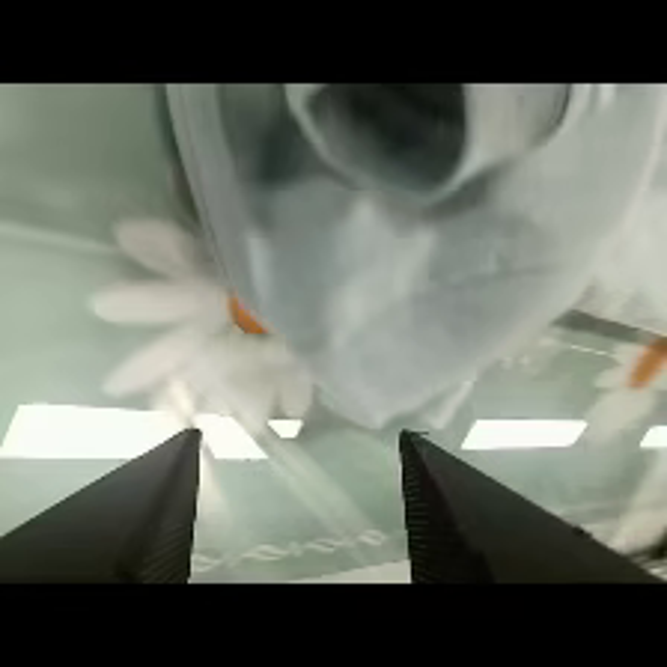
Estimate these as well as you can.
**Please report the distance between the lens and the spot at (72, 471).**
roughly 21.7 cm

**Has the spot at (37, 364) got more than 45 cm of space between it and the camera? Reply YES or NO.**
NO

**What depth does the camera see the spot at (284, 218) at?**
roughly 22.0 cm

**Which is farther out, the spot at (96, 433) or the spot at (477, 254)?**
the spot at (477, 254)

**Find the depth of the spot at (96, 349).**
roughly 20.1 cm

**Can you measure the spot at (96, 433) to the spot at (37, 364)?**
roughly 3.2 cm

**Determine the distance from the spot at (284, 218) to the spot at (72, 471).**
roughly 10.0 cm

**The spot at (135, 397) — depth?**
roughly 21.7 cm

